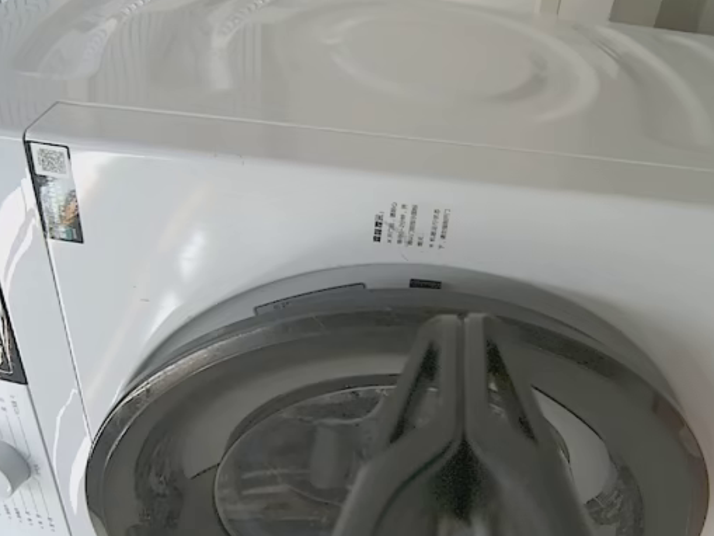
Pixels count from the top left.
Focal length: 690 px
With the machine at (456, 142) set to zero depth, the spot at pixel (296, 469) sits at 109 mm.
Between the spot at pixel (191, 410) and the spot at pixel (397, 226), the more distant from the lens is the spot at pixel (191, 410).
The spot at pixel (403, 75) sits 548 mm from the camera.
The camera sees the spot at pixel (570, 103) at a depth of 524 mm.
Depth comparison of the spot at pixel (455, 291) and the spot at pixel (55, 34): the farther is the spot at pixel (55, 34).
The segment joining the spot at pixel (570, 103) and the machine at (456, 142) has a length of 133 mm.
